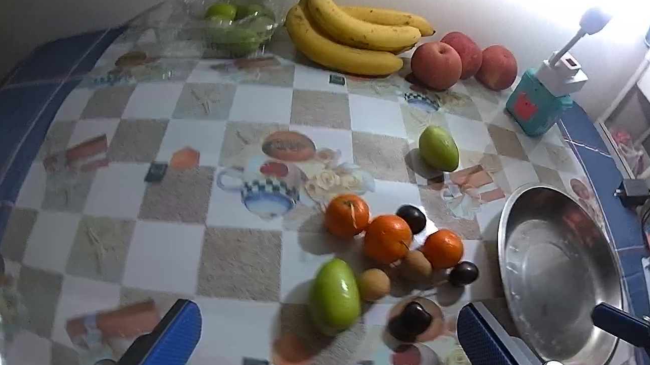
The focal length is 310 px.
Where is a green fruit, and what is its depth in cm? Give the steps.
Pixel: (335, 301)
Opposite edges: (324, 263), (341, 332)
Apparent size = sqrt((341 - 324)**2 + (332 - 263)**2) = 71 px
Actual size ~ 5.1 cm
Distance from the camera = focal length * actual size / apparent size = 310 * 5.1 / 71 = 22.3 cm
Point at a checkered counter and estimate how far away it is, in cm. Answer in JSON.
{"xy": [120, 170], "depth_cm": 26.0}
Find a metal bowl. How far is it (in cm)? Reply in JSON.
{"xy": [558, 275], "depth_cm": 28.5}
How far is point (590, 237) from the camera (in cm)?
30.0
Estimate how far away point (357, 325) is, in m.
0.230
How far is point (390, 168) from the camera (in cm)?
31.5
